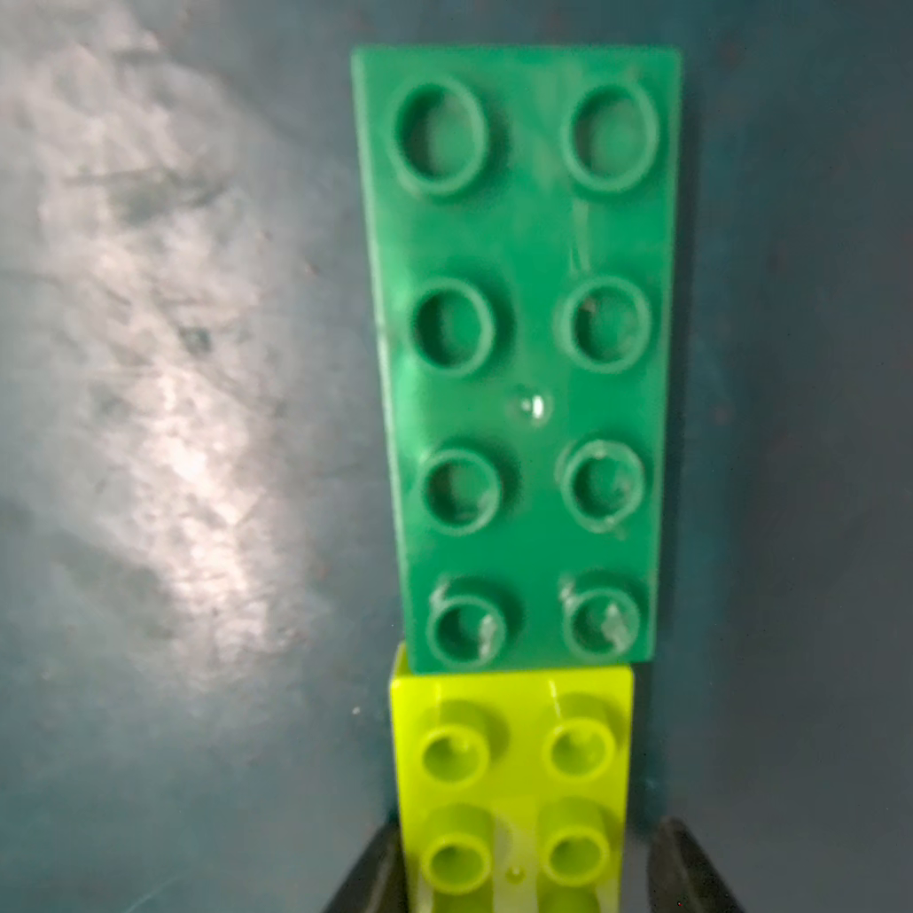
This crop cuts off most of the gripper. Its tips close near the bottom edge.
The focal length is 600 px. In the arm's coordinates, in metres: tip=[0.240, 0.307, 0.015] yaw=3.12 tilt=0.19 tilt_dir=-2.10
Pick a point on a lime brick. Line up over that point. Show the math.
Lime brick: pixel (513, 830)
Where the gripper would land: (509, 867)
Error right in the image ≈ 0.000 m
Error up in the image ≈ 0.012 m
Image right, in the arm's axes = (cos(yaw), sin(yaw)) = (cos(3.12), sin(3.12)) = (-1.000, 0.022)
Image up, in the arm's axes = (-sin(yaw), cos(yaw)) = (-0.022, -1.000)
Move = error right × image right + error up × image up = 0.000 × (-1.000, 0.022) + 0.012 × (-0.022, -1.000) = (0.000, -0.012) m
Target = tip + move = (0.240, 0.307) + (0.000, -0.012) = (0.240, 0.295) m
Length of the move = √(0.000² + (-0.012)²) = 0.012 m
Lined up already (within 0.02 m)? 0.012 < 0.02, so yes
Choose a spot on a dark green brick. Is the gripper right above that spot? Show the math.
Dark green brick: pixel (522, 351)
Where the gripper would land: (509, 867)
Error right in the image ≈ -0.001 m
Error up in the image ≈ 0.074 m
Image right, in the arm's axes = (cos(yaw), sin(yaw)) = (cos(3.12), sin(3.12)) = (-1.000, 0.022)
Image up, in the arm's axes = (-sin(yaw), cos(yaw)) = (-0.022, -1.000)
Move = error right × image right + error up × image up = -0.001 × (-1.000, 0.022) + 0.074 × (-0.022, -1.000) = (-0.001, -0.074) m
Target = tip + move = (0.240, 0.307) + (-0.001, -0.074) = (0.239, 0.233) m
Length of the move = √((-0.001)² + (-0.074)²) = 0.074 m
Lined up (within 0.02 m)? 0.074 ≥ 0.02, so no
